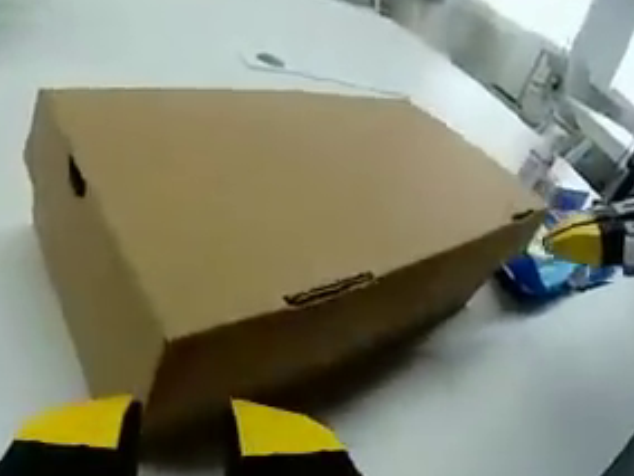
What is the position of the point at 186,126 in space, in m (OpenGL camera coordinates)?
(-0.055, 0.048, -0.192)

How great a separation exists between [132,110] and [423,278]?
0.153m

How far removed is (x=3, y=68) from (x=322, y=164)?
34.2cm

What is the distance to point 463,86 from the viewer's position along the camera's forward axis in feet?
3.258

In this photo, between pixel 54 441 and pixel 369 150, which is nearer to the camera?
pixel 54 441

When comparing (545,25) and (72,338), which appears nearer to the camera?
(72,338)

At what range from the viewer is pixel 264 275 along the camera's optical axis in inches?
5.67

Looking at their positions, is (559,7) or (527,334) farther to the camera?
(559,7)

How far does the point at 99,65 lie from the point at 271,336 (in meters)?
0.392

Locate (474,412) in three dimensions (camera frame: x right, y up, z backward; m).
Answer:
(0.112, -0.116, -0.292)

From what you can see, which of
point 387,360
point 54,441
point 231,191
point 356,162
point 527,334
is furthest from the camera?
point 527,334

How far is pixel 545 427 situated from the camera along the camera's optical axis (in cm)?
30.9

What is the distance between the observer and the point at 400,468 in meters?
0.238

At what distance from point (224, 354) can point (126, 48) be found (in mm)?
457

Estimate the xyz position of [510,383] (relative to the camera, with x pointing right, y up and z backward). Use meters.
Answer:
(0.153, -0.110, -0.328)

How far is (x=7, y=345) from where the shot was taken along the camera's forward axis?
0.608 feet

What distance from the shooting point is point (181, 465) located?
7.46 inches

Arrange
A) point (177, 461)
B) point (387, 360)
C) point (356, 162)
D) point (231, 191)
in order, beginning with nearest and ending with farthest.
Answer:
point (231, 191) → point (177, 461) → point (356, 162) → point (387, 360)

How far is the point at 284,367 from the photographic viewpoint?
0.629ft

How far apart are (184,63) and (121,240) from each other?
425 millimetres

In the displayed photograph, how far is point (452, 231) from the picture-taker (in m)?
0.223

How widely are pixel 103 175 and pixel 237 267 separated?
0.058 meters

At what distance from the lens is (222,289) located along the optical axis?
0.132 metres
